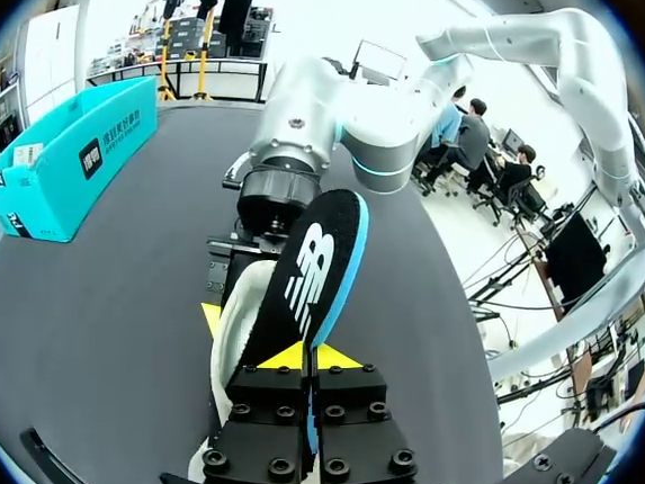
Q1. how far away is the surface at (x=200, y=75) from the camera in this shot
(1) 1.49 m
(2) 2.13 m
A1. 1

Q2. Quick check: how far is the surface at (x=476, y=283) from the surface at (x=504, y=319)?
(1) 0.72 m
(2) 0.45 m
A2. 2

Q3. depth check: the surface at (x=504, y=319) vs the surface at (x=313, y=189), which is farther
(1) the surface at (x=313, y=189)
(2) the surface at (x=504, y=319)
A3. 2

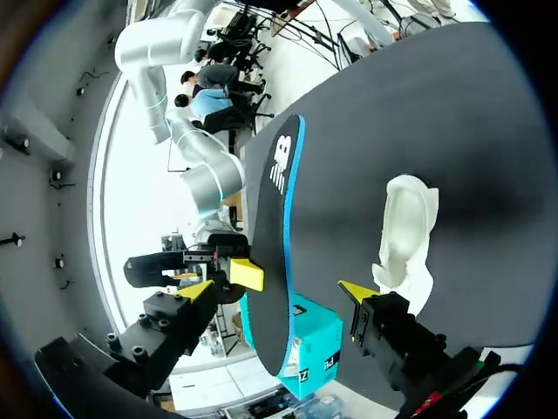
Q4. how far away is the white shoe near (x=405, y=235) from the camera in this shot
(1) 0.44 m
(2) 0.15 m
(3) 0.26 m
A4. 3

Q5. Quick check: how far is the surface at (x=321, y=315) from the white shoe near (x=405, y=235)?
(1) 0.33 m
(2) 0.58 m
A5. 1

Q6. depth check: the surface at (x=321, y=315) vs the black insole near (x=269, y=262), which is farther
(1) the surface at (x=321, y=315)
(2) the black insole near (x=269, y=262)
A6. 1

